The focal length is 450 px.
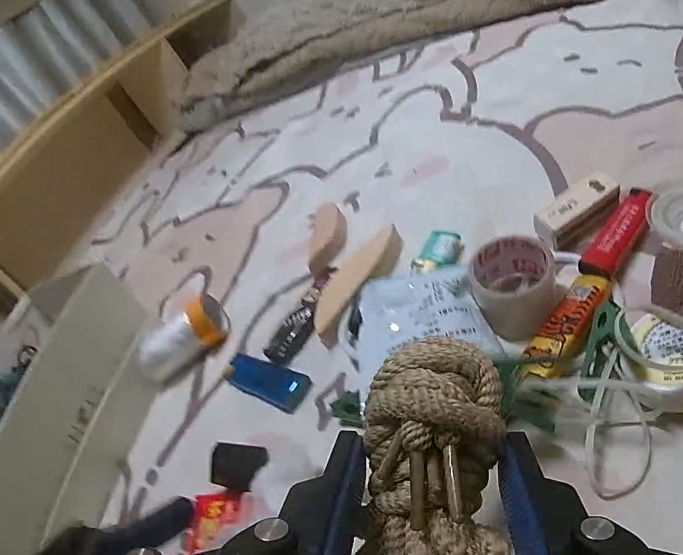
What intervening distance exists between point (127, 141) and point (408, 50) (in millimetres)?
911

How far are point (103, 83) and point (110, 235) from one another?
404 mm

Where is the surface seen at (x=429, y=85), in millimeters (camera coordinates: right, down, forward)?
(101, -246, 530)

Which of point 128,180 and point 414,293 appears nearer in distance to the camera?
point 414,293

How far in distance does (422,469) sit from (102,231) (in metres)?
0.93

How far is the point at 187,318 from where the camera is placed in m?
0.36

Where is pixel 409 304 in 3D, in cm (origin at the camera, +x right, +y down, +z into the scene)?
(3.5, 1.4, 22.7)

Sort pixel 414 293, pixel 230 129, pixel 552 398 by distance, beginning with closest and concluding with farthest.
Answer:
pixel 552 398
pixel 414 293
pixel 230 129

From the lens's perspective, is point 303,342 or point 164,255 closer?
point 303,342

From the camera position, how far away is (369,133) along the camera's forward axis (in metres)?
0.52

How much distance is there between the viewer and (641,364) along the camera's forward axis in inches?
5.84

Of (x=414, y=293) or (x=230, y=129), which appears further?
(x=230, y=129)

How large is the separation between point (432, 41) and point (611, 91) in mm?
407

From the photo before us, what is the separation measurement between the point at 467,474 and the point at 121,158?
134.3 centimetres

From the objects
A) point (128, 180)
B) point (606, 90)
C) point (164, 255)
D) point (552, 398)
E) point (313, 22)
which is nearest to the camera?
point (552, 398)

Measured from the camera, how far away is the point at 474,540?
95mm

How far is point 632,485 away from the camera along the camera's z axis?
0.430ft

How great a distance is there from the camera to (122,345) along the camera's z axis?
1.203 feet

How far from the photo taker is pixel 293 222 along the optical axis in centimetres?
46.6

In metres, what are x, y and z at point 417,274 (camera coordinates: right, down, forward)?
(0.041, -0.002, 0.242)

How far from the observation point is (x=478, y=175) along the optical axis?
340 millimetres

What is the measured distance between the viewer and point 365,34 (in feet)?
2.47

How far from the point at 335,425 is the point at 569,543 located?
18.6 centimetres
